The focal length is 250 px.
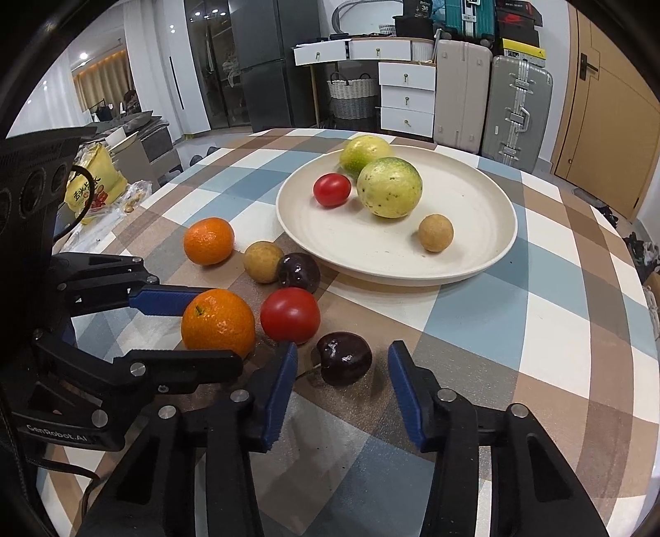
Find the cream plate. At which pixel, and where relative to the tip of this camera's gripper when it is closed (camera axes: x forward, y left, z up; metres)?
(487,247), offset (0.053, -0.119, 0.068)

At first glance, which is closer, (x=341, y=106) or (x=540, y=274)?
(x=540, y=274)

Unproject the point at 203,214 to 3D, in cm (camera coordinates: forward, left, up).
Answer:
(26.3, 16.5, 8.6)

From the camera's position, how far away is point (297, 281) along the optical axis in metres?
0.159

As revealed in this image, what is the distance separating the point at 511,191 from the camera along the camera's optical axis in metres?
0.255

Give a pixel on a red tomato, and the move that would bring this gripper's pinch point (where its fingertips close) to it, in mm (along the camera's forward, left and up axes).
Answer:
[291,314], offset (0, 28, 21)

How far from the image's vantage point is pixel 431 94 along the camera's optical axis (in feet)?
3.908

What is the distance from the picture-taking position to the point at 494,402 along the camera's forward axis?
0.116 m

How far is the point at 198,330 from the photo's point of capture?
0.117 m

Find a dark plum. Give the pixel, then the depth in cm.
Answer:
(344,364), 12.2 cm

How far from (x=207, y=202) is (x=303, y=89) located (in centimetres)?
206.0

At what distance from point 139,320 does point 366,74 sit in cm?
207.4

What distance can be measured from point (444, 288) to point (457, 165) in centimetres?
16.7

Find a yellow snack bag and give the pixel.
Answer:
(88, 181)

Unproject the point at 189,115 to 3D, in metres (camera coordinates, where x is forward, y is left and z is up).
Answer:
(2.427, 2.106, 2.357)

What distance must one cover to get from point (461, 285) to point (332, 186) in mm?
139

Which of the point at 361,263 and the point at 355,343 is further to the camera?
the point at 361,263

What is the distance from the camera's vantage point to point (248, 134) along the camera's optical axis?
2.161 m

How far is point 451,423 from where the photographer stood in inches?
2.43

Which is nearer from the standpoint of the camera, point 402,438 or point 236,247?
point 402,438

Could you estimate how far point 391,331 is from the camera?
15.4cm

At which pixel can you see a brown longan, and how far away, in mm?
[262, 261], 168 mm
